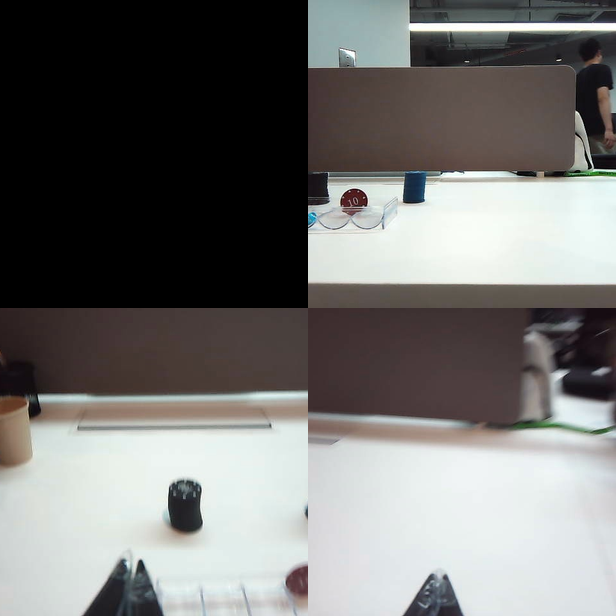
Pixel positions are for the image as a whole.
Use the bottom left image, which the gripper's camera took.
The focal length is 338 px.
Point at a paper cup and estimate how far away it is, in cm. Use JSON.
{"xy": [5, 429], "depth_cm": 49.5}
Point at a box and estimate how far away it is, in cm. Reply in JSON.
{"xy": [217, 597], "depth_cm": 32.6}
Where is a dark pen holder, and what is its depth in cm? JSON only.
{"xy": [15, 381], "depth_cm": 64.7}
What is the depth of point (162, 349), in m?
0.693
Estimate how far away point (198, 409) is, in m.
0.721
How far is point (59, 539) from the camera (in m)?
0.396
